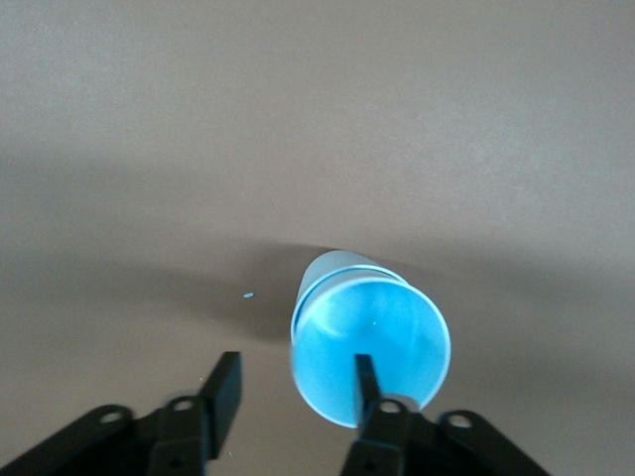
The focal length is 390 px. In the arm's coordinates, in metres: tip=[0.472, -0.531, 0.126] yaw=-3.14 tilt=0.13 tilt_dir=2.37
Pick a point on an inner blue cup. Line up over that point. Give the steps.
Inner blue cup: pixel (382, 342)
Where the gripper would land: (293, 345)
Offset right in the picture ≈ 0.062 m
Offset up in the picture ≈ -0.027 m
Picture right, in the arm's axes = (cos(yaw), sin(yaw)) = (cos(-3.14), sin(-3.14)) = (-1.000, -0.002)
Picture up, in the arm's axes = (-sin(yaw), cos(yaw)) = (0.002, -1.000)
Move = offset right · picture right + offset up · picture up = 0.062 · (-1.000, -0.002) + (-0.027) · (0.002, -1.000) = (-0.062, 0.027) m
Target = tip + move = (0.472, -0.531) + (-0.062, 0.027) = (0.410, -0.504) m
Distance to move = √((-0.062)² + 0.027²) = 0.068 m
Lined up already (within 0.02 m)? 0.068 ≥ 0.02, so no
